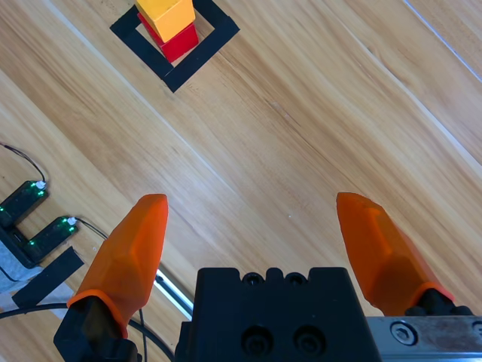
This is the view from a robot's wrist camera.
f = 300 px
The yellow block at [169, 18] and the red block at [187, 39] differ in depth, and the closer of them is the yellow block.
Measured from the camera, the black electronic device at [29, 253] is 31.2 cm away.
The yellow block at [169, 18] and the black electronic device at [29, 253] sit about 27.7 cm from each other.
